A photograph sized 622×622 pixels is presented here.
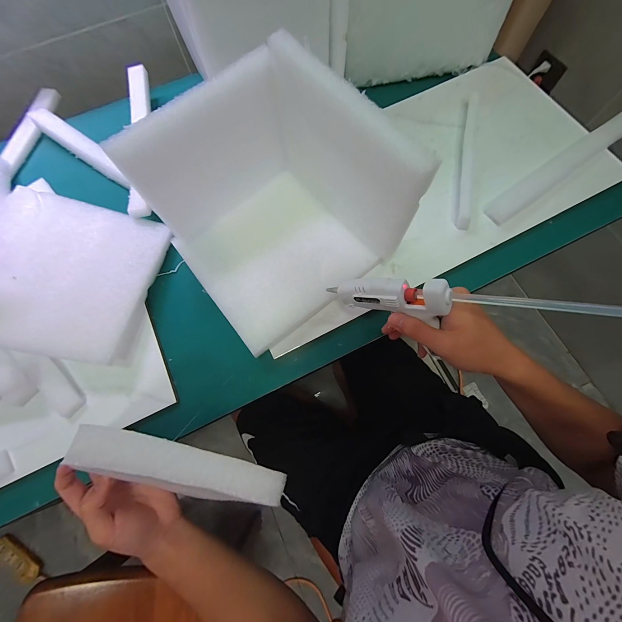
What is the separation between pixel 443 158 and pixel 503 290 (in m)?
1.02

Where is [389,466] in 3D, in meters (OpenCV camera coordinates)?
(0.122, 0.241, 0.433)

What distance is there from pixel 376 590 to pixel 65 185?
706 mm

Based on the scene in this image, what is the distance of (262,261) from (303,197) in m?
0.10

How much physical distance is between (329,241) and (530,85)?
0.48m

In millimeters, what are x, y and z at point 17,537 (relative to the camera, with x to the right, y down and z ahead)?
(-1044, 806, 999)

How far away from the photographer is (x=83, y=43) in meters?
0.53

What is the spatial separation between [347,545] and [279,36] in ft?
2.13

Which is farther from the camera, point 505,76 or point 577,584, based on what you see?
point 505,76

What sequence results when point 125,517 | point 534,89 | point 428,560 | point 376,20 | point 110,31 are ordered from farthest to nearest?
point 110,31, point 534,89, point 376,20, point 125,517, point 428,560

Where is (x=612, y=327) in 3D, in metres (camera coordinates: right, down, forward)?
(0.998, 0.054, 0.927)

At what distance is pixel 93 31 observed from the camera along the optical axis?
526 millimetres

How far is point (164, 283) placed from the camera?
401 mm

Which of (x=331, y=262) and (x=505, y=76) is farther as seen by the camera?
(x=505, y=76)

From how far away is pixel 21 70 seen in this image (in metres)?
0.54

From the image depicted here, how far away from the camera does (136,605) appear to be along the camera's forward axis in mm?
557

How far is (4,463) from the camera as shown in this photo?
330 millimetres

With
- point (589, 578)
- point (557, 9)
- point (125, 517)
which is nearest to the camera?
point (589, 578)

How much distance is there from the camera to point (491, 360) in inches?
10.51

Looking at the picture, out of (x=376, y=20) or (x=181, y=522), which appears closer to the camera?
(x=181, y=522)

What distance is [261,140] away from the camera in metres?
0.33

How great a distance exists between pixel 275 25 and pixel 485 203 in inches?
15.51

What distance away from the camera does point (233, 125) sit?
31.3 cm
